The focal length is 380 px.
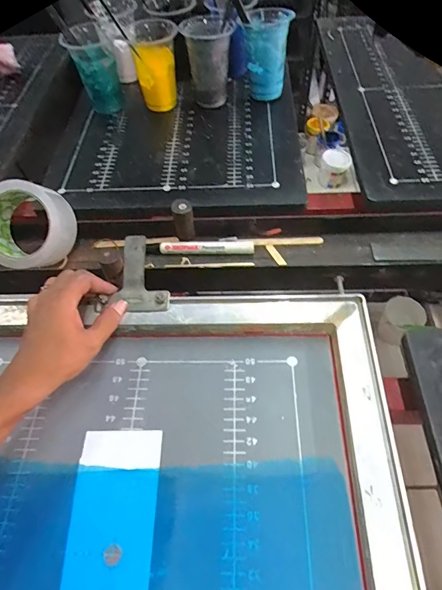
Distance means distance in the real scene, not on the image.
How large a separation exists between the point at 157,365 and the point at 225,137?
41.1cm

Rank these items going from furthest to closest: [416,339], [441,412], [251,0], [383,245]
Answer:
1. [251,0]
2. [383,245]
3. [416,339]
4. [441,412]

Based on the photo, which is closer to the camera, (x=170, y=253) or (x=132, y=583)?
(x=132, y=583)

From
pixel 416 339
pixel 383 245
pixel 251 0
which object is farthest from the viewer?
pixel 251 0

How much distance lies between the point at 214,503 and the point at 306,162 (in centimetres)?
188.7

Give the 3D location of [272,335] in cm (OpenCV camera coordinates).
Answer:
(5.6, 4.3, 41.1)

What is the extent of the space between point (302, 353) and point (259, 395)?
0.211ft

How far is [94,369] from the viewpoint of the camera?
0.408 m

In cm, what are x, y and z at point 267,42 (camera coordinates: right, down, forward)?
(7.5, -40.4, 61.1)

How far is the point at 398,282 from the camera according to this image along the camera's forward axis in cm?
43.2

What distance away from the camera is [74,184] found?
1.988 feet

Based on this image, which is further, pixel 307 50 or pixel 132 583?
pixel 307 50

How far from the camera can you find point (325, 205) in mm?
591

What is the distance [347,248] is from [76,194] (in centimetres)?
39.4

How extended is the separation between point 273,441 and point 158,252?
262mm

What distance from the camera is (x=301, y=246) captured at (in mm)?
483

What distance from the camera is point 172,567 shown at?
304 mm

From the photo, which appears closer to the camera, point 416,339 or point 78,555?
point 78,555

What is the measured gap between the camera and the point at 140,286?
0.422m

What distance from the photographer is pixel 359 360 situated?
0.365 metres

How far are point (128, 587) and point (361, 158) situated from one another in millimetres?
590

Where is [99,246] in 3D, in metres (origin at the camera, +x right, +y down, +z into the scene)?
(-0.158, -0.063, 0.496)

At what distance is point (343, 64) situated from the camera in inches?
29.17
